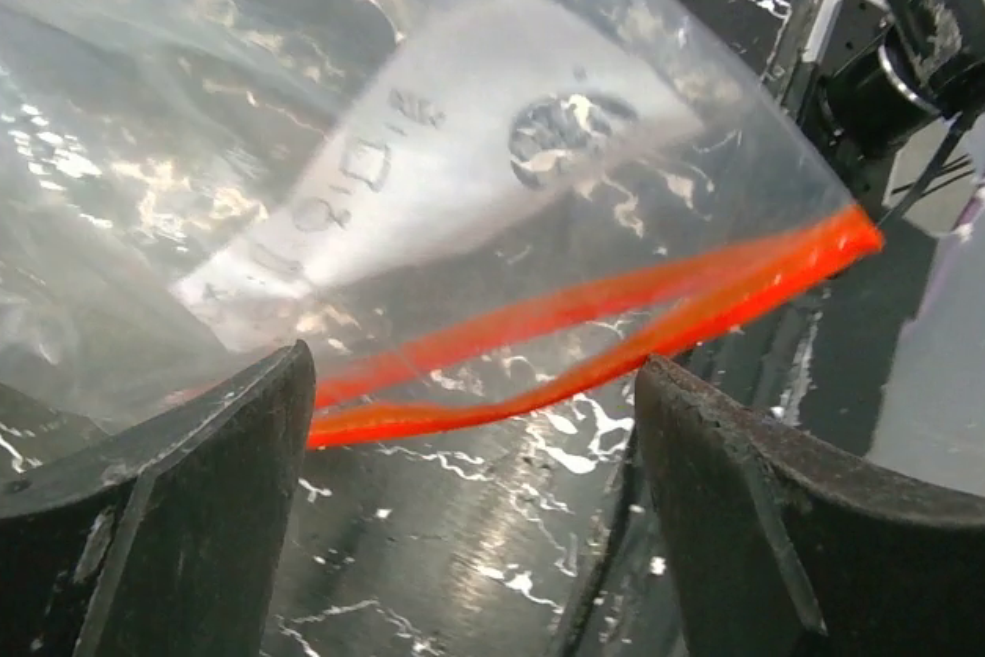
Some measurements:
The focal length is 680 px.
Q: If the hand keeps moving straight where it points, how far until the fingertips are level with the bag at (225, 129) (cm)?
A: About 20.5 cm.
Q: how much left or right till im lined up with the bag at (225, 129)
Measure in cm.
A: Close to 13.1 cm to the left.
